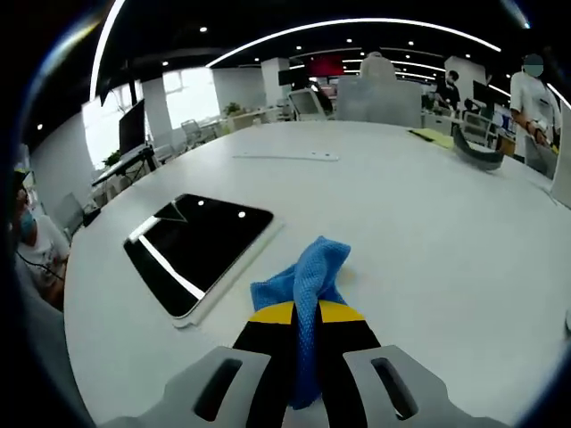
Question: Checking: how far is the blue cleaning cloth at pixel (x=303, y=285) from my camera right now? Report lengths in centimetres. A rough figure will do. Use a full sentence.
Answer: The z-distance from the camera to the blue cleaning cloth at pixel (x=303, y=285) is 11 cm.

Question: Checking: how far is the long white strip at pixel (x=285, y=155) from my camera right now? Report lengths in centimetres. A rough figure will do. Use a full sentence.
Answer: The z-distance from the camera to the long white strip at pixel (x=285, y=155) is 42 cm.

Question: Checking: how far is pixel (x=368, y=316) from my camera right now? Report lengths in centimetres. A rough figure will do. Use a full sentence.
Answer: The z-distance from the camera to pixel (x=368, y=316) is 11 cm.

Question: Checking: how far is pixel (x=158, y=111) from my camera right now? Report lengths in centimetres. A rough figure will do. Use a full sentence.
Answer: The z-distance from the camera to pixel (x=158, y=111) is 308 cm.

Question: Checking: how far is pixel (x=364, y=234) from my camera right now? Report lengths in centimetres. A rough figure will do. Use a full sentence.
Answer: The z-distance from the camera to pixel (x=364, y=234) is 18 cm.

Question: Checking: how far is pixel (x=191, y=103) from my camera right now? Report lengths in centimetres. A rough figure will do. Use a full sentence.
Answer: The z-distance from the camera to pixel (x=191, y=103) is 376 cm.

